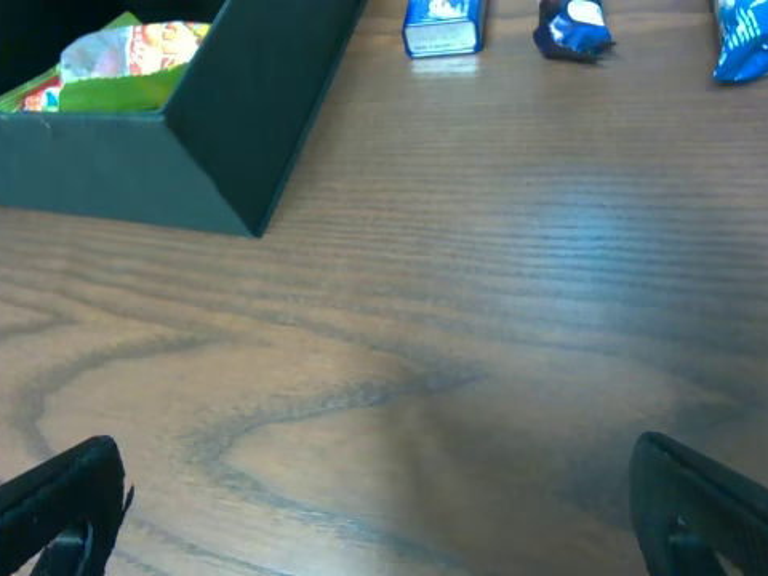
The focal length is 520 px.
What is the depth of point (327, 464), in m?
0.187
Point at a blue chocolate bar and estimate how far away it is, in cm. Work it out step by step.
Position in the image: (442, 31)
Edges: (404, 28), (482, 28)
Span in pixels = 482 - 404 = 78 px
True span ~ 3.9 cm
Distance = focal length * true span / span in pixels = 520 * 3.9 / 78 = 26.0 cm
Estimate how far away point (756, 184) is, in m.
0.198
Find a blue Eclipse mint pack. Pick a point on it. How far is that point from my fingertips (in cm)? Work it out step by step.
Where the fingertips would meet: pixel (367, 476), depth ~ 9.5 cm
Blue Eclipse mint pack: pixel (570, 34), depth ~ 23.5 cm
Ahead = object depth - fingertip depth = 23.5 - 9.5 = 14.0 cm
Right of the fingertips ~ 9.2 cm
Down from the fingertips ~ -14.9 cm
Straight-line distance = sqrt(ahead**2 + right**2 + down**2) = sqrt(14.0**2 + 9.2**2 + (-14.9)**2) = 22.4 cm
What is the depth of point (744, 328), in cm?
17.4
